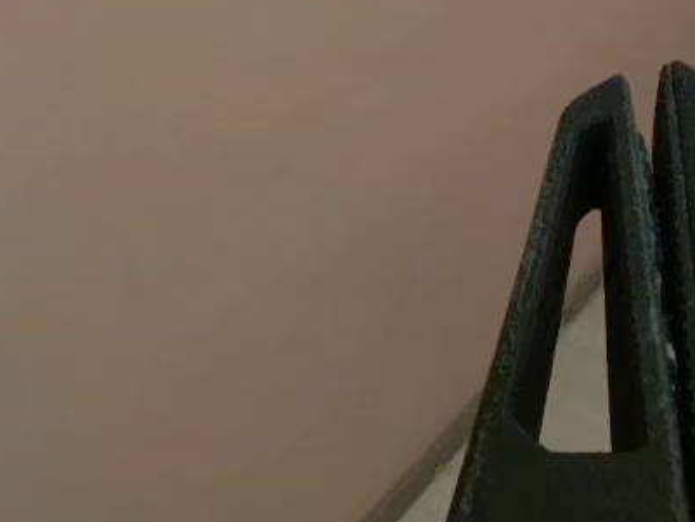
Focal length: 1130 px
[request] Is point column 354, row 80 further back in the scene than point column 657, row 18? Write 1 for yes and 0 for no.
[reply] 0
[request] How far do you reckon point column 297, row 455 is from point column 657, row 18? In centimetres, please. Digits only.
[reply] 72.3
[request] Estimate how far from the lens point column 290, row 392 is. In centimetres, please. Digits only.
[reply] 93.6
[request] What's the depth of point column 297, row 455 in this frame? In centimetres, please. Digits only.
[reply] 98.6
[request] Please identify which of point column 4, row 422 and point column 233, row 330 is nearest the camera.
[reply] point column 4, row 422
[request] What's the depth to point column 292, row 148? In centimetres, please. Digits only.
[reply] 81.4
